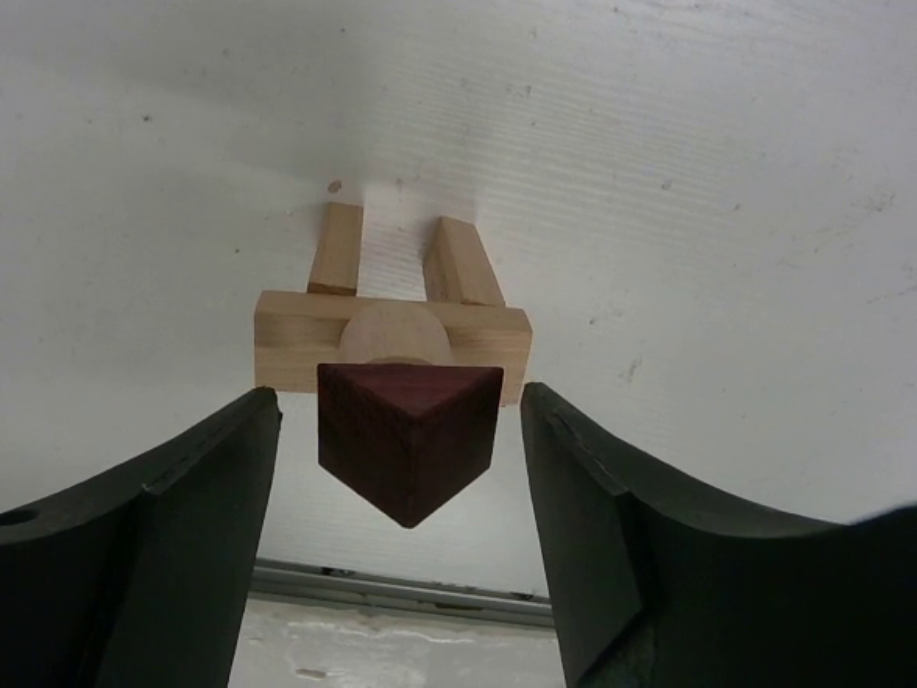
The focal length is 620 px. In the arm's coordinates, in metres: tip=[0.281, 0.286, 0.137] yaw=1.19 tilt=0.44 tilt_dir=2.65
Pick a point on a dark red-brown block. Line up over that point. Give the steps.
Dark red-brown block: at (406, 431)
Spot straight below the gripper: (399, 397)
Offset right in the picture ≈ 0.001 m
Offset up in the picture ≈ 0.009 m (as if seen from straight overhead; perspective puts the point's pixel below the landing spot)
Picture right, in the arm's axes = (cos(yaw), sin(yaw)) = (cos(1.19), sin(1.19)) = (0.372, 0.928)
Picture up, in the arm's axes = (-sin(yaw), cos(yaw)) = (-0.928, 0.372)
Move = offset right × picture right + offset up × picture up = 0.001 × (0.372, 0.928) + 0.009 × (-0.928, 0.372) = (-0.008, 0.004) m
Goal = tip + move = (0.281, 0.286) + (-0.008, 0.004) = (0.273, 0.290) m
Length of the move = √((-0.008)² + 0.004²) = 0.009 m
Lined up before moving (within 0.02 m)? 0.009 < 0.02, so yes
